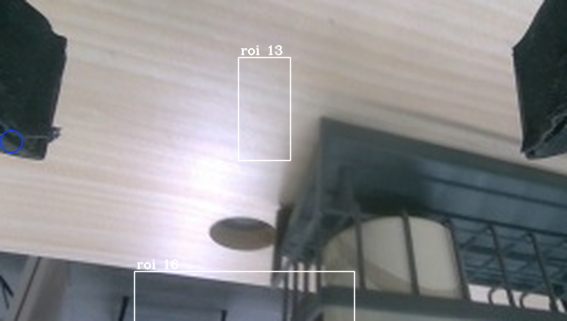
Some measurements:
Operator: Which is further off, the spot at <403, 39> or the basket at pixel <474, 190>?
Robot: the basket at pixel <474, 190>
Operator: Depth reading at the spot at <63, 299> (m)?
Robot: 1.861 m
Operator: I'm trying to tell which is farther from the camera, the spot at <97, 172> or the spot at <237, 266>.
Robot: the spot at <237, 266>
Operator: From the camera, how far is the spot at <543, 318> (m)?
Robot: 0.224 m
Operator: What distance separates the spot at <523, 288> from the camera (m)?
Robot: 0.330 m
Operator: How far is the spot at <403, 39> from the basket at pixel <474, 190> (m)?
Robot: 0.113 m
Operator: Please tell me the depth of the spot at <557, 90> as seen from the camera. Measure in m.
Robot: 0.071 m
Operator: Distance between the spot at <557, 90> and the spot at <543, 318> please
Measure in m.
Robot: 0.197 m
